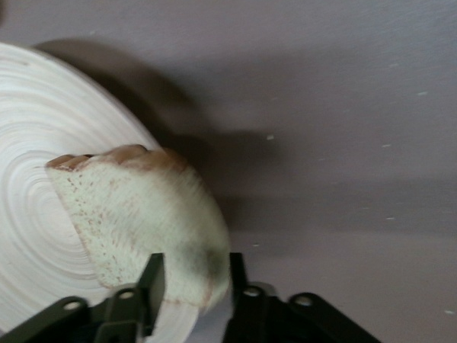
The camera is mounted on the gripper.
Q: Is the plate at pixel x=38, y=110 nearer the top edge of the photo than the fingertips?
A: yes
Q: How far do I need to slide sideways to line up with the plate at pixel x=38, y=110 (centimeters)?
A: 12.2 centimeters left
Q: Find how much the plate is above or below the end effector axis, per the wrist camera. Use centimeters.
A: 9.1 centimeters up
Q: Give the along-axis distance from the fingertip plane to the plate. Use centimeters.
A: 6.9 centimeters
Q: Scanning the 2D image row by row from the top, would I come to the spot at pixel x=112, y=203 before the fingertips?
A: yes
